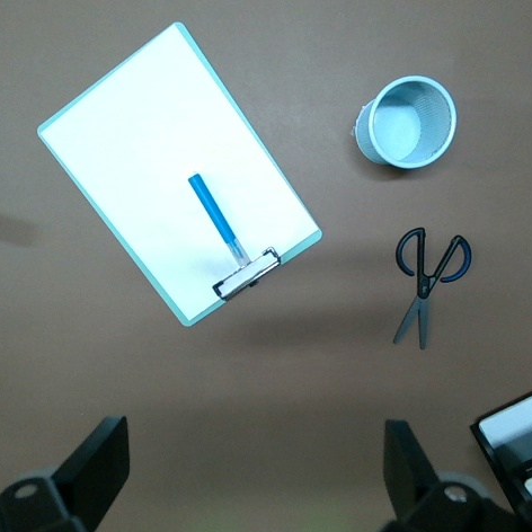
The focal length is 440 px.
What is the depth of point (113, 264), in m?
0.568
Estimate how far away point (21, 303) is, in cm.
57.9
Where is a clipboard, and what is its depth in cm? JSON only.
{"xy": [159, 123], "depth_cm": 53.1}
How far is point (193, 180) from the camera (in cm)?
53.1
